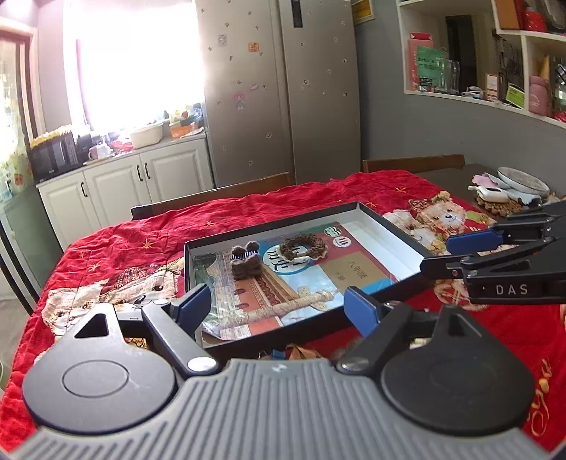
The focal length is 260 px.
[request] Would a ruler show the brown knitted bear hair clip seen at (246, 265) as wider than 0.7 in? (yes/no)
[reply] yes
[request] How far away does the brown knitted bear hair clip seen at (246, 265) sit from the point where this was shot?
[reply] 14.1 in from the camera.
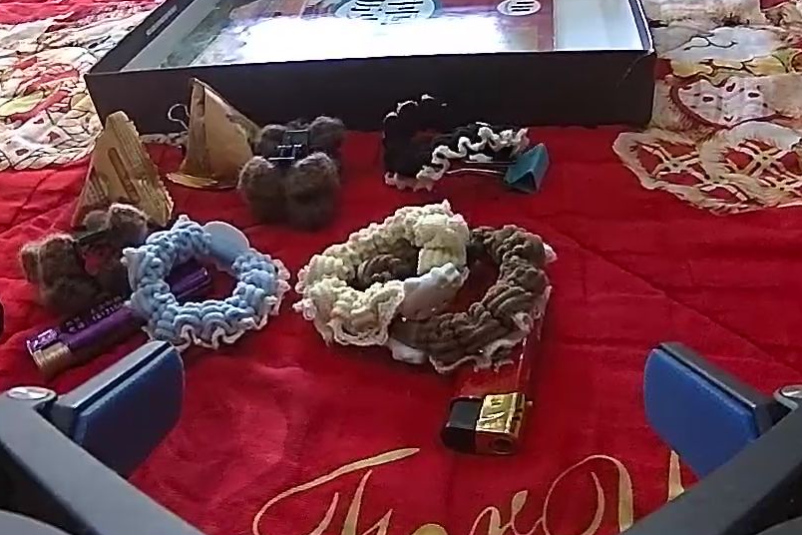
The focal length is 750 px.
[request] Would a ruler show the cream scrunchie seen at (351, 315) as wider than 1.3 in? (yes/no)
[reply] yes
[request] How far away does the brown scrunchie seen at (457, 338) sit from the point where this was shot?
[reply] 9.4 in from the camera.
